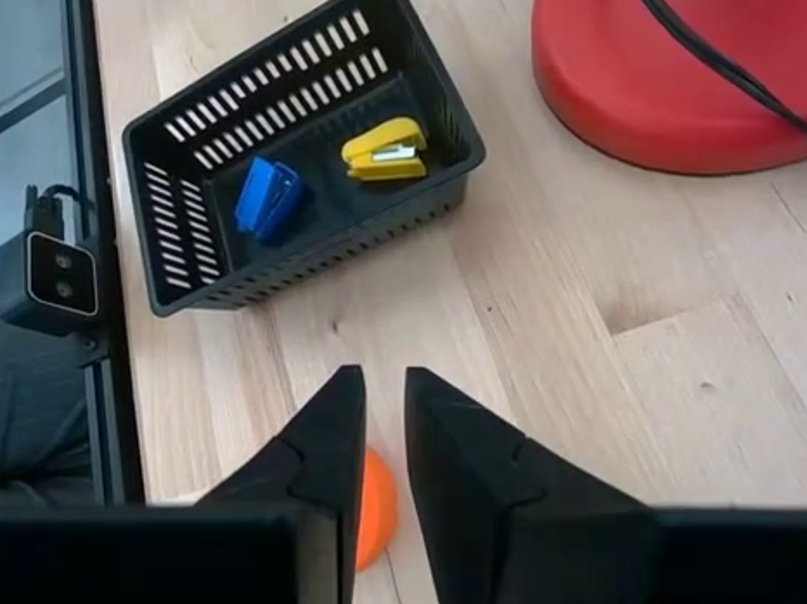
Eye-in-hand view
> After mirroring the image top-to-bottom, is the basket seen at (182,246) on the right or left side?
Left
> To set a sponge in the opposite half of the image from the part of the basket seen at (182,246), should the robot put it in the right or left half?
Right
